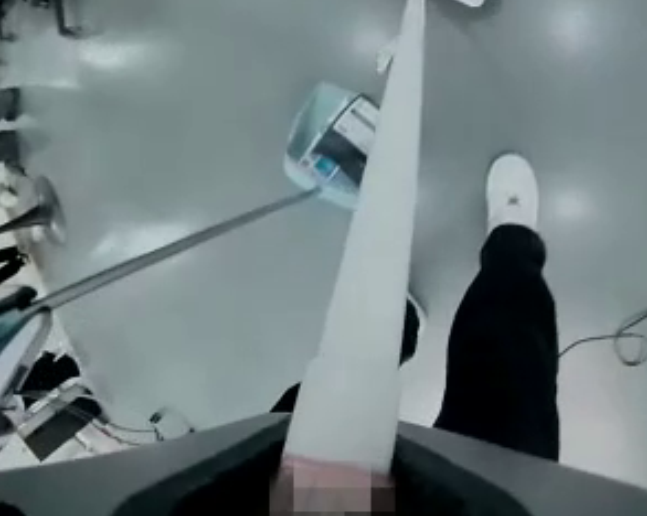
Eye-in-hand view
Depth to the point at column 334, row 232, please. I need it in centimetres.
~90.5 centimetres
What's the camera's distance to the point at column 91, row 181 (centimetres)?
~137.9 centimetres
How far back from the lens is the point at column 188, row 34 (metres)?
~0.873 metres
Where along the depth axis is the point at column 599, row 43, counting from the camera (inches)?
~18.7 inches
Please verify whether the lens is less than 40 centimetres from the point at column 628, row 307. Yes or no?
no
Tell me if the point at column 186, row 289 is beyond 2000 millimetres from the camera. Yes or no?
no
